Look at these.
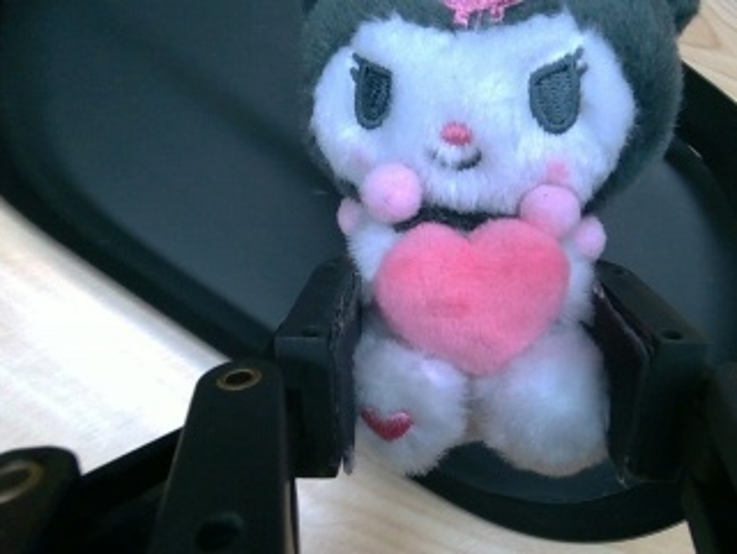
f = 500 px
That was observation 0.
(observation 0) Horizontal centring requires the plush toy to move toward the left.
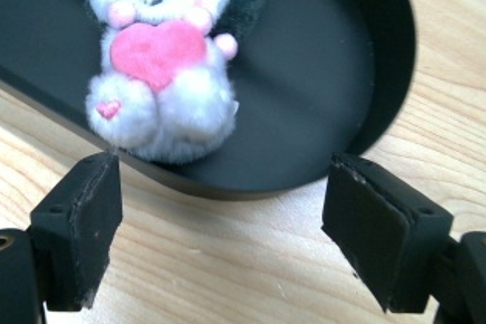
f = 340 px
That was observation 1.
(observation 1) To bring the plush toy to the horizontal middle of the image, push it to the right.
